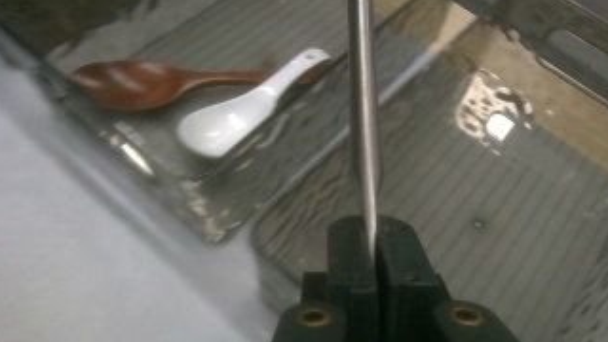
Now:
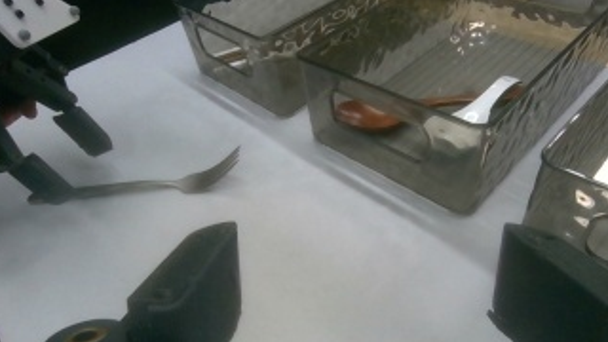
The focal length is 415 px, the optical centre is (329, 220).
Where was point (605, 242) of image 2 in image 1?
hidden
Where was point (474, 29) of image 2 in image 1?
out of view
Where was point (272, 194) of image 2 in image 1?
out of view
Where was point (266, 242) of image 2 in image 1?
out of view
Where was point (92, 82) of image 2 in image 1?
out of view
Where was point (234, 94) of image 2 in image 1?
out of view
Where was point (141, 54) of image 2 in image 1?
out of view
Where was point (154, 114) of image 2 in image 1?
out of view
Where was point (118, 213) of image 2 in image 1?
out of view
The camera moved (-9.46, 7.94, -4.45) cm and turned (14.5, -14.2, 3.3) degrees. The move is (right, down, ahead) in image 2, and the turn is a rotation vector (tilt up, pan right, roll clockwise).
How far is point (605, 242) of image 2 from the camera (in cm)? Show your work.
Same point in image 1: hidden, so can't triangulate
Depth by eye: about 25.3 cm
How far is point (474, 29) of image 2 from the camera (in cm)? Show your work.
Same point in image 1: out of view, so can't triangulate
Depth by eye: about 43.9 cm
